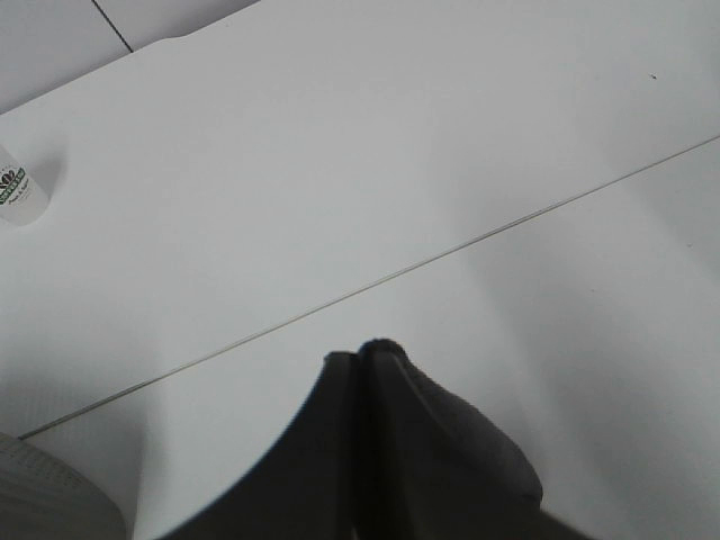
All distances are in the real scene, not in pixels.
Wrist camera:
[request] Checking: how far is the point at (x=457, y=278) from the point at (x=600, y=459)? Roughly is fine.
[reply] around 183 mm
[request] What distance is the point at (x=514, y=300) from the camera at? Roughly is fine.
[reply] around 476 mm
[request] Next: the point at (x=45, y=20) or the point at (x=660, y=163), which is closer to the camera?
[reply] the point at (x=660, y=163)
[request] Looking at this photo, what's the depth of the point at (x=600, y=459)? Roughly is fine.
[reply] around 393 mm
